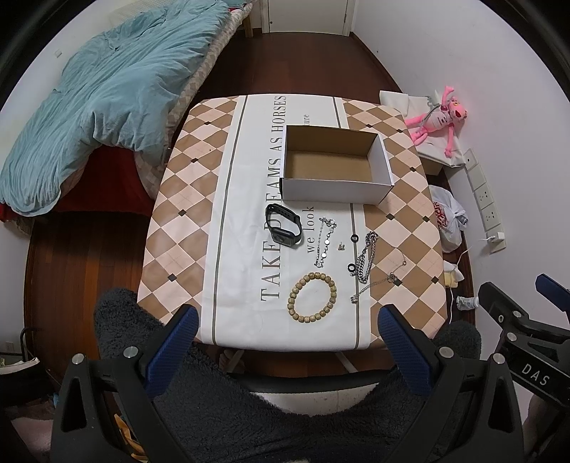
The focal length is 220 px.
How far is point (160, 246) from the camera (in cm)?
35.1
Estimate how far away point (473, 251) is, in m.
0.68
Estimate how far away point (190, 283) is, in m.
0.33
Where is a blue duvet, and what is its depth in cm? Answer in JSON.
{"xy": [125, 107], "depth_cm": 32.3}
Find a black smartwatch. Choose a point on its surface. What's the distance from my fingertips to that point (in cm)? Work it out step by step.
Where the fingertips would meet: pixel (286, 299), depth ≈ 13.1 cm
Black smartwatch: pixel (284, 237), depth ≈ 33.3 cm
Ahead = object depth - fingertip depth = 33.3 - 13.1 = 20.2 cm
Right of the fingertips ≈ -0.4 cm
Down from the fingertips ≈ -4.3 cm
Total distance = √(ahead² + right² + down²) = √(20.2² + (-0.4)² + (-4.3)²) = 20.7 cm
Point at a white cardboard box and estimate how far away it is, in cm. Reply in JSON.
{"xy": [327, 164], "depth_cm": 40.2}
